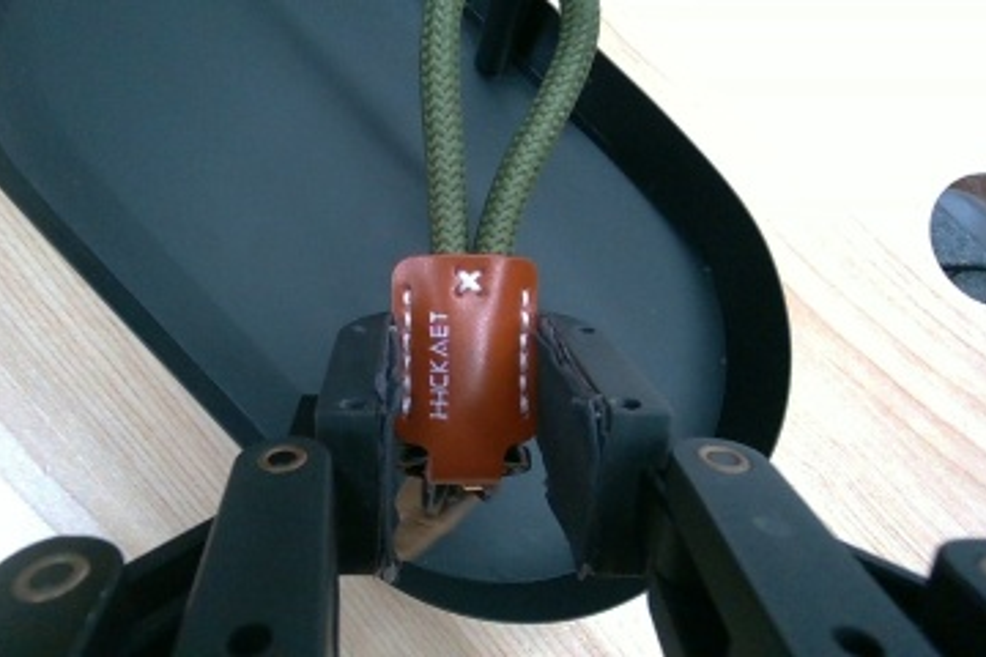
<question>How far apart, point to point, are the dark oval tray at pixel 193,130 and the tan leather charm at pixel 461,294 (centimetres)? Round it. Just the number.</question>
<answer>15</answer>
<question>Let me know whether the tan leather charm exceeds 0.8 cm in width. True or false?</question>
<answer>true</answer>
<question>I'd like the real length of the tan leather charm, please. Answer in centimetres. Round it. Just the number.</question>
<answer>3</answer>
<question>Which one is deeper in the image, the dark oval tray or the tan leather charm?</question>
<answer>dark oval tray</answer>
